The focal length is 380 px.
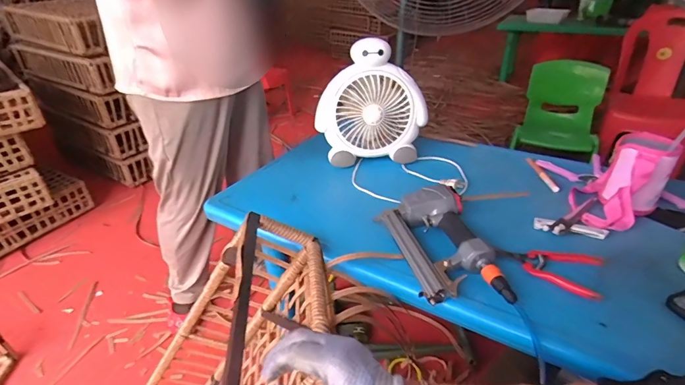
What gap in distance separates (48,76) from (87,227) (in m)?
0.709

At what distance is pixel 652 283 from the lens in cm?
57.2

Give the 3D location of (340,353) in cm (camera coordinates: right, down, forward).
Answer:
(-0.2, 14.4, 33.6)

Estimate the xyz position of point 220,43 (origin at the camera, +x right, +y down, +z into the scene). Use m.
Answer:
(-0.253, -0.309, 0.780)

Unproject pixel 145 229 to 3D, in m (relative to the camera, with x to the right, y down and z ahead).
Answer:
(-0.790, 0.149, 1.506)

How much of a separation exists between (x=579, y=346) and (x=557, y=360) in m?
0.033

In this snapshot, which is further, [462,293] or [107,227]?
[107,227]

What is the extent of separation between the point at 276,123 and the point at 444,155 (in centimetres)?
148.6

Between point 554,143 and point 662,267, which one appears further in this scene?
point 554,143

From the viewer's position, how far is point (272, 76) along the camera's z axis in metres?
2.337

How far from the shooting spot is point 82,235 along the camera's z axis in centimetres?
150.5

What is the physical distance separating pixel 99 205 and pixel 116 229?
0.877 feet

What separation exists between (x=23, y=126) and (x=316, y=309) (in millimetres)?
1334

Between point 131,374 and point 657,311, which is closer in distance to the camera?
point 657,311

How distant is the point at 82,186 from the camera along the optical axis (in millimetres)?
1596

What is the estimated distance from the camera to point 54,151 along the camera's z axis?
2.010m

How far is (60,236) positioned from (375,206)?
4.571ft

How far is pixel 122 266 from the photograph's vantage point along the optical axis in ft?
4.452

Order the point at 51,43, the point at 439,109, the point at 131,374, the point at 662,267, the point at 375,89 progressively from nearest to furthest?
the point at 662,267, the point at 375,89, the point at 131,374, the point at 51,43, the point at 439,109

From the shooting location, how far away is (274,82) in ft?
7.765

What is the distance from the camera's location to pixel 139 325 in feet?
3.716

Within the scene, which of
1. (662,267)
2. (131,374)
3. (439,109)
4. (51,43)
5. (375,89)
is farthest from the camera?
(439,109)

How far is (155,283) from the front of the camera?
1286 mm
